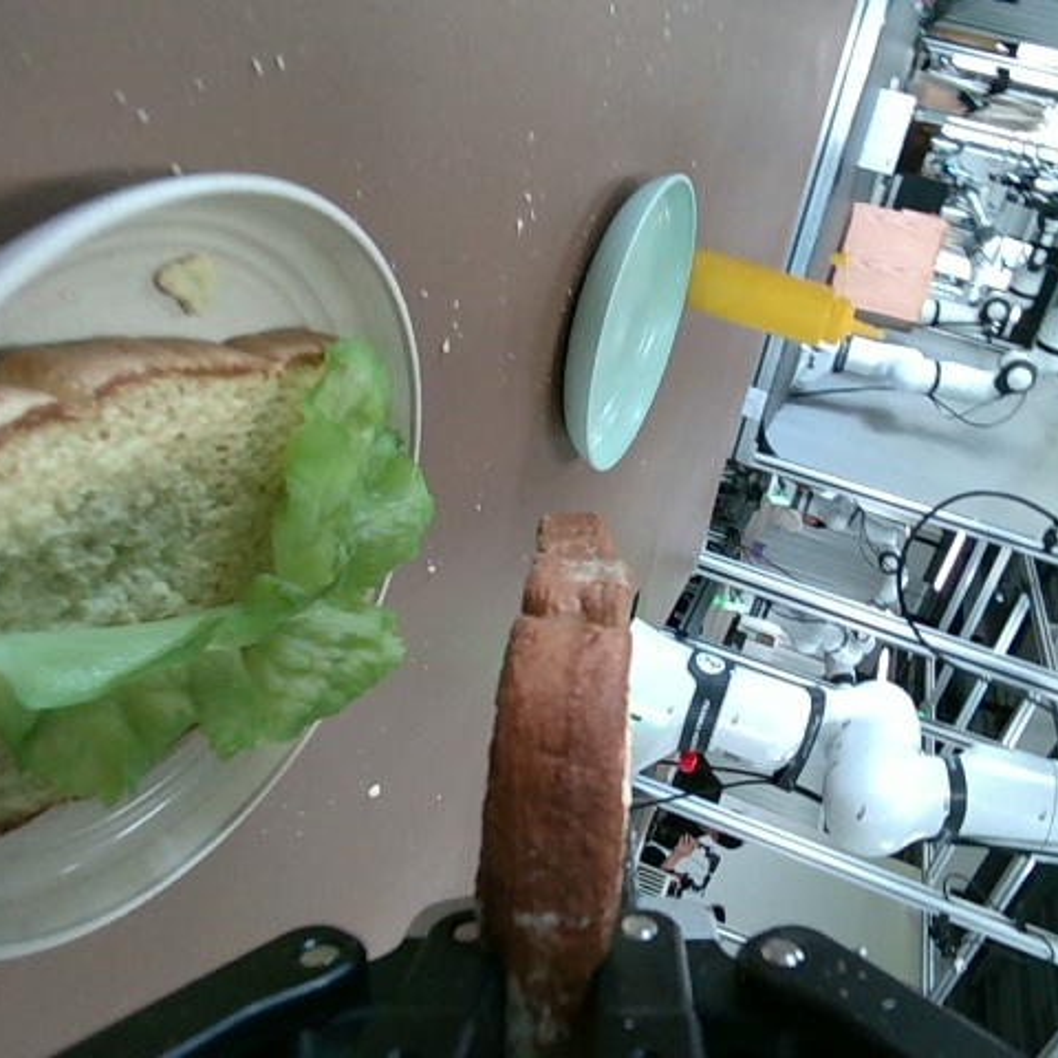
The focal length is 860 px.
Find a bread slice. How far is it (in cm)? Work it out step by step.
Location: (556, 803)
Endpoints: (487, 783), (627, 797)
Apparent size = sqrt((627 - 487)^2 + (797 - 783)^2) = 141 px
Actual size ≈ 1.8 cm
Distance = focal length * actual size / apparent size = 860 * 1.8 / 141 = 11.0 cm
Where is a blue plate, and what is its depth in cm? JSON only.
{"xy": [649, 296], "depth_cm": 61.1}
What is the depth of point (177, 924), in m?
0.311
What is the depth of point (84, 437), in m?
0.174
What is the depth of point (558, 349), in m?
0.503
